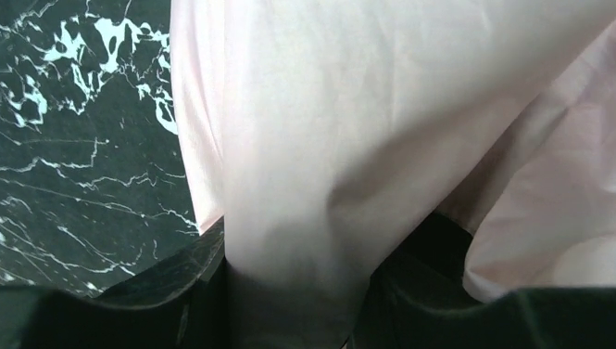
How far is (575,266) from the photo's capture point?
12.5 centimetres

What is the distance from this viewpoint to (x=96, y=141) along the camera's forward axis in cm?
23.6

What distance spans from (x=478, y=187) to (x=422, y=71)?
6.4cm

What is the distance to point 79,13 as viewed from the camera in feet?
0.68

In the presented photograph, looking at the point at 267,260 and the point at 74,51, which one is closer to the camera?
the point at 267,260

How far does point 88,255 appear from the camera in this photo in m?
0.28

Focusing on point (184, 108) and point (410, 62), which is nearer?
point (410, 62)

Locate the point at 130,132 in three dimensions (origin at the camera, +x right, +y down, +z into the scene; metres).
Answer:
(-0.099, -0.023, 0.221)

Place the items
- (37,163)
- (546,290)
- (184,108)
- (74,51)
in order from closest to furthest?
(546,290)
(184,108)
(74,51)
(37,163)

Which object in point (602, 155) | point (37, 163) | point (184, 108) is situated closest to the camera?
point (602, 155)

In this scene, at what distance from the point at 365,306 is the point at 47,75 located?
24.0 cm

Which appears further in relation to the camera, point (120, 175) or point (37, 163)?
point (37, 163)

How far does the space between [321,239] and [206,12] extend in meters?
0.13

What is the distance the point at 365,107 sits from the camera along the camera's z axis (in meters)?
0.09

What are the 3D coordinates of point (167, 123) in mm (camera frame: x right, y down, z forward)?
(-73, -26, 207)

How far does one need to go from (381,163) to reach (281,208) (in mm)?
24

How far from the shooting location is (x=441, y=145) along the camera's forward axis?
0.09 metres

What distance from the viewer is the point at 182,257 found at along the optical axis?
9.5cm

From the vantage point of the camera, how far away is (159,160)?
0.22 meters

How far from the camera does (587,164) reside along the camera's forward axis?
12.4cm

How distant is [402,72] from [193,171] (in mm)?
143

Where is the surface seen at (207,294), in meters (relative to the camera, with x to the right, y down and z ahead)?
(-0.019, 0.023, 0.077)

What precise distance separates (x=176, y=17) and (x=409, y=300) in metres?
0.17
